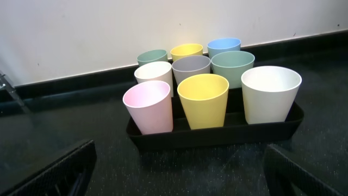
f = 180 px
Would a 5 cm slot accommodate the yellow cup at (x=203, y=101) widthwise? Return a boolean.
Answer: false
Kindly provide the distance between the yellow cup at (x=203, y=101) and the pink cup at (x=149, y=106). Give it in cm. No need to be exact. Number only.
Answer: 8
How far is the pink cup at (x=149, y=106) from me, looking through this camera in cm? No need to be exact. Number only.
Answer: 25
